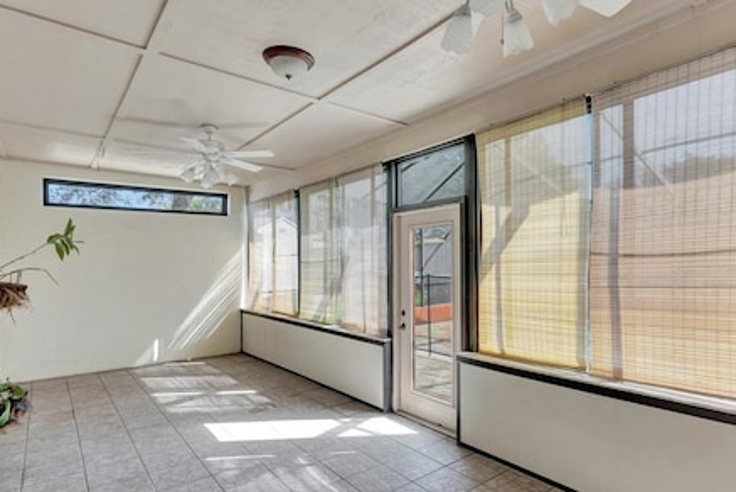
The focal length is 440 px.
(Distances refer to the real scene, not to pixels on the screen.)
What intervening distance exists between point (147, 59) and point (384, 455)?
3.26 metres

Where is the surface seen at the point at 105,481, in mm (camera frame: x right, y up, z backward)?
(-1808, -1640, -3156)

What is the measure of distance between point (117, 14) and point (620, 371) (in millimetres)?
3465

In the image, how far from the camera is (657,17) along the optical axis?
92.3 inches

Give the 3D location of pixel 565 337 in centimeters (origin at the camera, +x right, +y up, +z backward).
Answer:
(133, -62, -285)

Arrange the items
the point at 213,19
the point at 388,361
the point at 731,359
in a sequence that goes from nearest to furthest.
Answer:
the point at 731,359 < the point at 213,19 < the point at 388,361

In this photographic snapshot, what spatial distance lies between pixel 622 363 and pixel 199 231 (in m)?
6.19

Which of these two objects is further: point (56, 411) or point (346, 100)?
point (56, 411)

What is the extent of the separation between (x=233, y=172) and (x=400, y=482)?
486 cm

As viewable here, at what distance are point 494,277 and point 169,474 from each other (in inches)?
109

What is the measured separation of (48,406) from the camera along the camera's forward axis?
4836 mm

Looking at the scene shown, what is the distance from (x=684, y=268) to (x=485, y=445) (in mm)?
1925

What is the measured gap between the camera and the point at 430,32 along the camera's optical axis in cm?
257

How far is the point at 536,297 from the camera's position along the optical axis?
9.94 feet

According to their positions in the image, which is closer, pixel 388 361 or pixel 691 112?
pixel 691 112

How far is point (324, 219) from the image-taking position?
5.58 metres

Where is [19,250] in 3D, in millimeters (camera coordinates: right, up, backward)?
(-4290, -69, -5832)

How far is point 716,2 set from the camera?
7.11 feet

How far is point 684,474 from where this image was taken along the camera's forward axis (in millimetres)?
2168

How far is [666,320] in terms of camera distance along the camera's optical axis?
233 centimetres

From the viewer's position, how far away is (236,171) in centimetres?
642

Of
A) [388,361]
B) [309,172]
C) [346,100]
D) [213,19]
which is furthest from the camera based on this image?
[309,172]

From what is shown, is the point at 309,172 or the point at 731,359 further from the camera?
the point at 309,172
